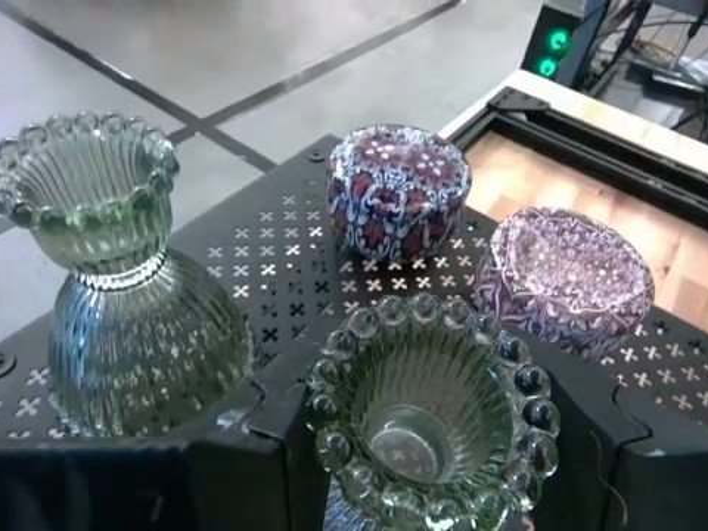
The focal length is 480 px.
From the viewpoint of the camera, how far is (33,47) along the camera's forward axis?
88.82 inches

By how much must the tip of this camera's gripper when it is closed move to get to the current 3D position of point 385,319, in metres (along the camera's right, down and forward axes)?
(-0.009, -0.010, -0.019)

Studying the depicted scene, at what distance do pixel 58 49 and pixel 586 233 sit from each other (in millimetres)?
2738

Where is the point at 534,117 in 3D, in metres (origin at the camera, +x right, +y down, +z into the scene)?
(0.226, -0.185, 0.588)

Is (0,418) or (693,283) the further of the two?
(693,283)

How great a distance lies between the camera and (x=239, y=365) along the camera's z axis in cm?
16.6

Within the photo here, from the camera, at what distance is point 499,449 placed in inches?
3.18

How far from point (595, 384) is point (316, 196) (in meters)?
0.19

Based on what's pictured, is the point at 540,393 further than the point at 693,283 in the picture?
No

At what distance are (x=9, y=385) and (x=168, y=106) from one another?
2129 millimetres

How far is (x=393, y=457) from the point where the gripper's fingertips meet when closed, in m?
0.03

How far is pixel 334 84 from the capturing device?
7.646 feet

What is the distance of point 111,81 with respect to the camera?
214.0 centimetres

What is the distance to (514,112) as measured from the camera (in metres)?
0.59

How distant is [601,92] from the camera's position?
245.1cm

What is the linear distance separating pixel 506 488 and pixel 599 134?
58.6cm

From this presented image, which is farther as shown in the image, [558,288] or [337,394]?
[558,288]

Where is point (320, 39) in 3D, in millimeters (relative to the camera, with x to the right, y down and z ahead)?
(-183, -1264, 2686)

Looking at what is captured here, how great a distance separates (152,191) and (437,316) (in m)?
0.07

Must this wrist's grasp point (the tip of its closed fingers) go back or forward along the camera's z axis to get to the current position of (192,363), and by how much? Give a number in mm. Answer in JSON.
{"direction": "forward", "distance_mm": 38}

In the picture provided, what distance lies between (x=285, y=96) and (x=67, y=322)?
2.22m

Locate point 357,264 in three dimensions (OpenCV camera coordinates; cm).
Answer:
(0.2, 0.0, 21.8)

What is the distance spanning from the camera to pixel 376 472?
0.242 feet

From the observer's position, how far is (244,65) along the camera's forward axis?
7.790ft

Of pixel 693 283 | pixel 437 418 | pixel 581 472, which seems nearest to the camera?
pixel 581 472

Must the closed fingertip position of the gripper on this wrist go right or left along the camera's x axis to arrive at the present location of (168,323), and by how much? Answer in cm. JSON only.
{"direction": "left", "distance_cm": 6.9}

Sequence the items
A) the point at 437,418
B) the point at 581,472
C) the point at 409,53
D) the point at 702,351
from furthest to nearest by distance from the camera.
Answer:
the point at 409,53 → the point at 702,351 → the point at 437,418 → the point at 581,472
